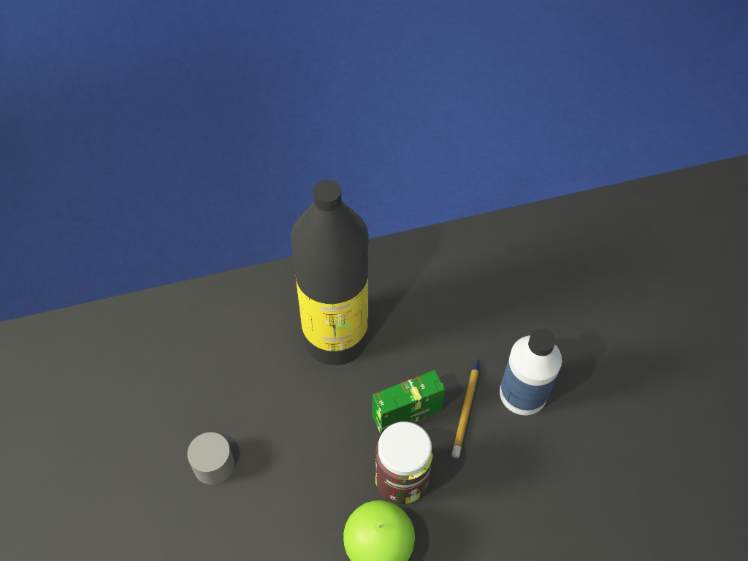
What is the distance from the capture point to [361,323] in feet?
3.468

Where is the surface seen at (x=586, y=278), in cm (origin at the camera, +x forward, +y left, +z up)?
(119.4, -30.6, 0.3)

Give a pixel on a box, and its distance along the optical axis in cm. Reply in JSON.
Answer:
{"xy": [408, 401], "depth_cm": 101.3}

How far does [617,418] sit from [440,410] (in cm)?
23.0

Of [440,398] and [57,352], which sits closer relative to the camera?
[440,398]

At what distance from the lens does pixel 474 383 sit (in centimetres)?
109.0

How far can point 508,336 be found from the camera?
114.0 centimetres

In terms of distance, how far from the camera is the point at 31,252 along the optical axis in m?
2.093

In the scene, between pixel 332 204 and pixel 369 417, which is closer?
pixel 332 204

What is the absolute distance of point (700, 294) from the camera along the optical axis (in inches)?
46.49

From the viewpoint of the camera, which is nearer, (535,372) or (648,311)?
(535,372)

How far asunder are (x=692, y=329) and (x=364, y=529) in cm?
54.7

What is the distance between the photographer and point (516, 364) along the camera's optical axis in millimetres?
1000

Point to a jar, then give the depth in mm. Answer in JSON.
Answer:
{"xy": [403, 462], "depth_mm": 924}

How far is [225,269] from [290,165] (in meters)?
0.371

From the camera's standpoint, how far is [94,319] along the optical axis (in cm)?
114.9

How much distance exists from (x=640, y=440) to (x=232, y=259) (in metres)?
1.267

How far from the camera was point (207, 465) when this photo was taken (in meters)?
0.988

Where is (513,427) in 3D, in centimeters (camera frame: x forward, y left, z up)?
(106.6, -17.9, -18.9)
